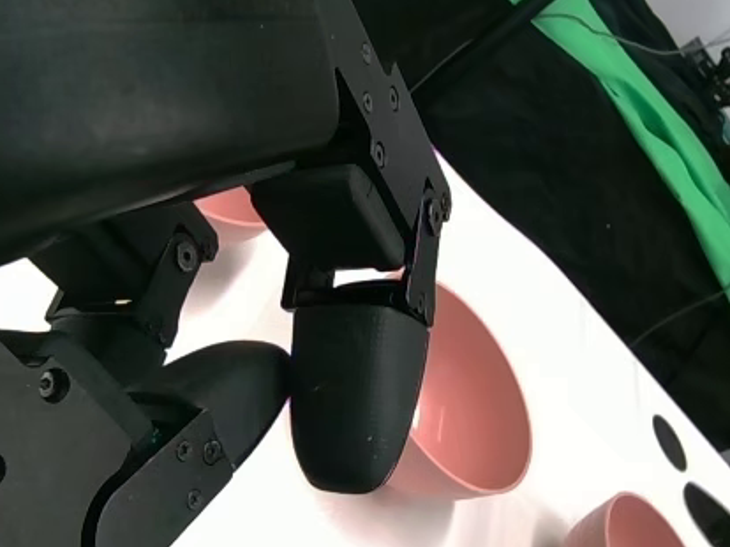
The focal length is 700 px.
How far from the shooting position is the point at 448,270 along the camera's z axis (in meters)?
0.510

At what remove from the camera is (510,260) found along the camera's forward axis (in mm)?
604

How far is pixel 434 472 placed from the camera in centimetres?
30.2

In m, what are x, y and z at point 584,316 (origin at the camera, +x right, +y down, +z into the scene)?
(0.207, 0.041, 0.662)

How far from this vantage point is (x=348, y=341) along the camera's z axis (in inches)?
5.13

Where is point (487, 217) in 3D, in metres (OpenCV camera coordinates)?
(0.106, -0.048, 0.615)

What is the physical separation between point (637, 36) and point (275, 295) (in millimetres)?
892

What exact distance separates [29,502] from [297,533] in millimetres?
223

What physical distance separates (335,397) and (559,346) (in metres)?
0.487

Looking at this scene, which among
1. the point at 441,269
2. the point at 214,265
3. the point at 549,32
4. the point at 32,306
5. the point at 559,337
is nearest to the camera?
the point at 32,306

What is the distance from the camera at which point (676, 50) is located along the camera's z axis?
1.212 metres

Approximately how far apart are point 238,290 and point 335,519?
0.117m

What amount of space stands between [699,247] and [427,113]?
37.8cm

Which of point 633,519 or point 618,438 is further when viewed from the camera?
point 618,438

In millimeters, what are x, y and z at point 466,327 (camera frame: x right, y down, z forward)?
(57, 31, 398)

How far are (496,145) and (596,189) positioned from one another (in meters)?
0.135

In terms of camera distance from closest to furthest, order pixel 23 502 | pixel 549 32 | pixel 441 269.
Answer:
pixel 23 502
pixel 441 269
pixel 549 32

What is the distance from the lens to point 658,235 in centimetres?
87.7

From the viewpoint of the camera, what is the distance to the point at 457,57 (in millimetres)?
796

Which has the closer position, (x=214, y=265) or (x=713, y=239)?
(x=214, y=265)

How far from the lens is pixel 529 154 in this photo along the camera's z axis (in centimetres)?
84.8

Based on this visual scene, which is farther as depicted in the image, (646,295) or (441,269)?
(646,295)

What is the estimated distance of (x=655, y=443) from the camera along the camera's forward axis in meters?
0.627
